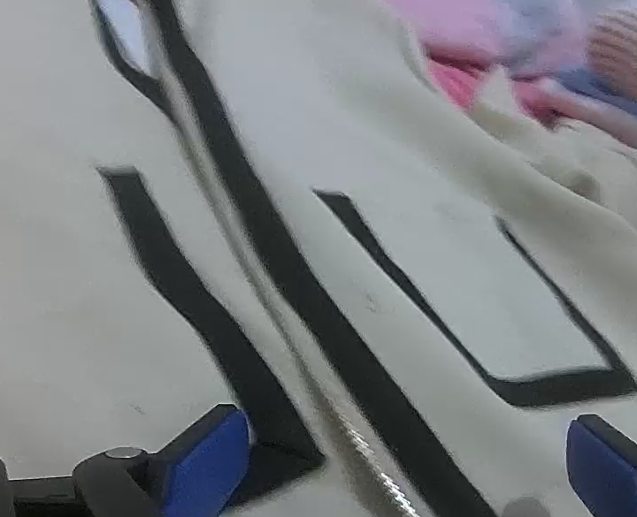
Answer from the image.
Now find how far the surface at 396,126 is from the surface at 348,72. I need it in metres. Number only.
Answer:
0.049
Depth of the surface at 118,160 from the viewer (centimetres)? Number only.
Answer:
23.0
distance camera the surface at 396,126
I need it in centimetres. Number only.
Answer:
36.3
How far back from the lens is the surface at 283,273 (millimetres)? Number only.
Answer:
212
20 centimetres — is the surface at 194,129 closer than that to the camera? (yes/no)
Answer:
No
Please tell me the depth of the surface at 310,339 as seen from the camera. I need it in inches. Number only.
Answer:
7.6
